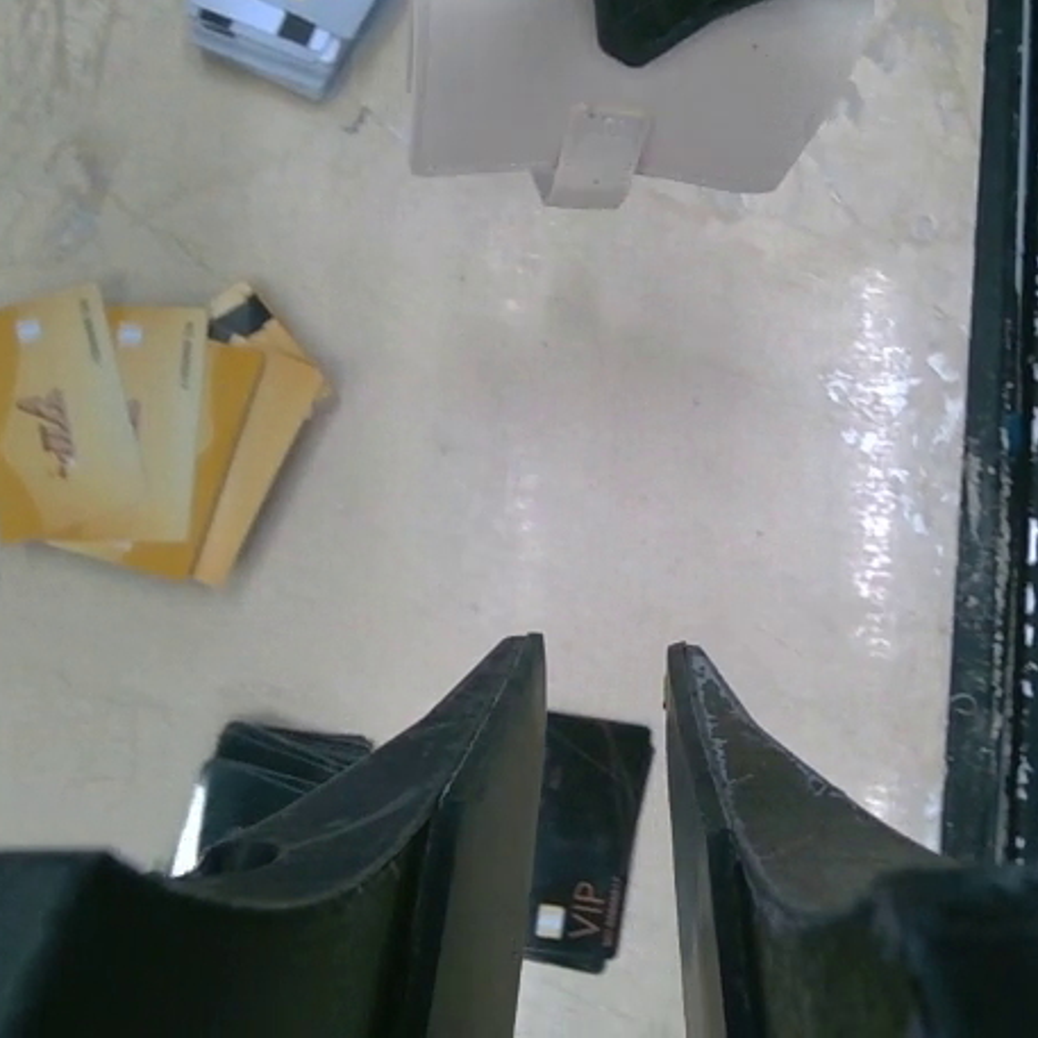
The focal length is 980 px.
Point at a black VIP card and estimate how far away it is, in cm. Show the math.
Pixel: (593, 752)
Edges: (564, 965), (602, 721)
Apparent size = √((602 − 564)² + (965 − 721)²) = 247 px
True size ≈ 8.9 cm
Distance from the camera = focal length × true size ÷ apparent size = 980 × 8.9 ÷ 247 = 35.3 cm
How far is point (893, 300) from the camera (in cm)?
39.7
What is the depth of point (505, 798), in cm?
9.9
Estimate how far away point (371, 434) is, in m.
0.372
